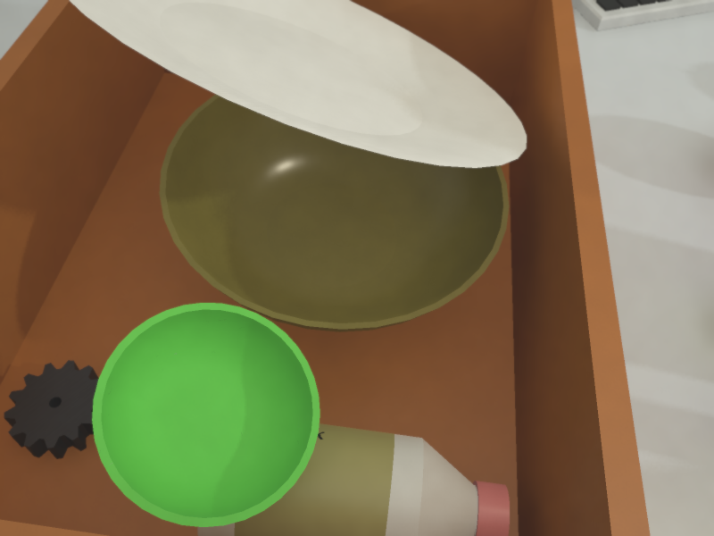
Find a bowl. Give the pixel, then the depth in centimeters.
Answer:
[205, 414], 26.4 centimeters

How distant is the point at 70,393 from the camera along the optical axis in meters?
0.330

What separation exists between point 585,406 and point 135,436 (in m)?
0.170

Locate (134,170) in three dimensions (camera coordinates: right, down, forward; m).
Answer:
(-0.156, -0.068, 0.450)

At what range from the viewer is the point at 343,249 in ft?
1.235

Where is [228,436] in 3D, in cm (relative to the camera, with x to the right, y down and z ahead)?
(-5.3, 6.9, 26.4)

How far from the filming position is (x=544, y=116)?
1.202 ft

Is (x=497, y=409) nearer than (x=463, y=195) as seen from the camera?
Yes

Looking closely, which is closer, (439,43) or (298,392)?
(298,392)

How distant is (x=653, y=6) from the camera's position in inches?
23.27

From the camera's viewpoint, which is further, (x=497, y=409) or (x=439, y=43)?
(x=439, y=43)

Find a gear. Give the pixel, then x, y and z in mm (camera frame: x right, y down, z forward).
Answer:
(53, 410), at (-152, 72, 324)

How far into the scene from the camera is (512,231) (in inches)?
16.57

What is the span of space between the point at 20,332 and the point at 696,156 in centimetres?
47.7

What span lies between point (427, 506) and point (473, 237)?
6.01 inches

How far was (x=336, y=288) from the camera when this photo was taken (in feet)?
1.182

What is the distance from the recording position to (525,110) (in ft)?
1.413

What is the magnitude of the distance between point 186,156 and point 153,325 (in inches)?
5.28

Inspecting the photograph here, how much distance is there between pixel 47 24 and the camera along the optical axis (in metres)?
0.351
